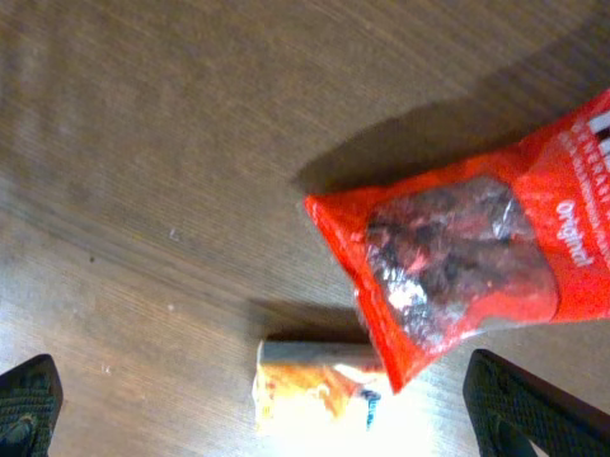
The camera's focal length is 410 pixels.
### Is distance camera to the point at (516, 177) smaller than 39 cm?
Yep

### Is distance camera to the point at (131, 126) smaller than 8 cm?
Nope

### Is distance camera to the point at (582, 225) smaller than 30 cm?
Yep

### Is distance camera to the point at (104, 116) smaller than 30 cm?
Yep

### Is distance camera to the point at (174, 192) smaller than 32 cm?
Yep

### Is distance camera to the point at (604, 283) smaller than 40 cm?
Yep

